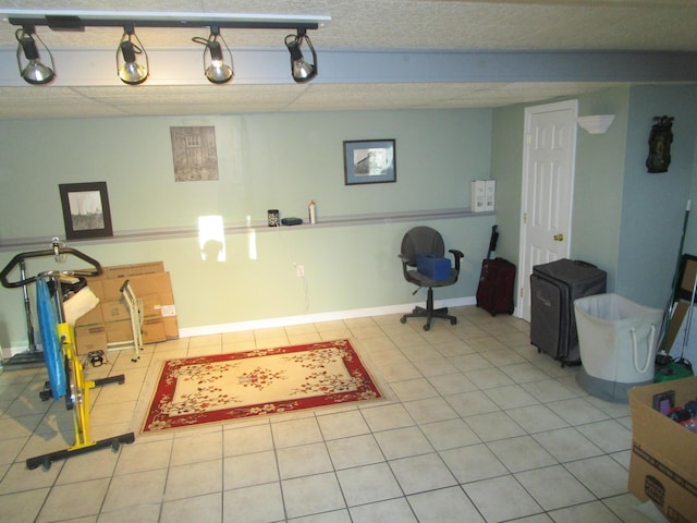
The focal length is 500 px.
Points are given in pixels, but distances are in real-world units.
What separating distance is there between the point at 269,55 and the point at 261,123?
2.27 metres

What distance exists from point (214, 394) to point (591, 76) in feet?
11.4

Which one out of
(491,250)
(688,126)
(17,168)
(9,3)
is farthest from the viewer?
(491,250)

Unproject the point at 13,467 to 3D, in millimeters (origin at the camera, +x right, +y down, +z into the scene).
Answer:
(-2031, 1251, 3016)

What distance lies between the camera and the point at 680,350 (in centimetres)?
392

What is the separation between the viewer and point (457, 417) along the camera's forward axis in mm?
3371

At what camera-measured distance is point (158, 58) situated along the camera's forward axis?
2.61 m

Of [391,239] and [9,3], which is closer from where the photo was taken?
[9,3]

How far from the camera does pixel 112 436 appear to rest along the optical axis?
10.8 ft

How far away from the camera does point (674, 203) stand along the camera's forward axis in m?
3.88

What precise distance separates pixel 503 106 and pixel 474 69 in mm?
2365

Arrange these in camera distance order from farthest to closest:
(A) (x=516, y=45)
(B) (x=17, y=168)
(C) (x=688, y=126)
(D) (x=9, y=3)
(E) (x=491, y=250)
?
(E) (x=491, y=250) → (B) (x=17, y=168) → (C) (x=688, y=126) → (A) (x=516, y=45) → (D) (x=9, y=3)

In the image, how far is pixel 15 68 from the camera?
8.05 ft

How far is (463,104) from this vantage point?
4.77 m

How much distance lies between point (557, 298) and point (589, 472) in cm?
149

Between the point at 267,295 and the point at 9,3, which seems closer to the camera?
the point at 9,3

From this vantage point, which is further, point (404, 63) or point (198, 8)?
point (404, 63)

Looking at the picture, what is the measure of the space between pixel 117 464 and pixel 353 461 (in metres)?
1.43

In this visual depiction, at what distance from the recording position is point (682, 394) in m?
2.62

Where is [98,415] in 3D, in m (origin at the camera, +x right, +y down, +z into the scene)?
(-1.80, 1.11, 3.58)

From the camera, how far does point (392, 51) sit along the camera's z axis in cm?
288

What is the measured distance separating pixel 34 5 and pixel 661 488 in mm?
3373

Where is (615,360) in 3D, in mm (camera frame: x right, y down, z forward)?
(1833, 676, 3410)
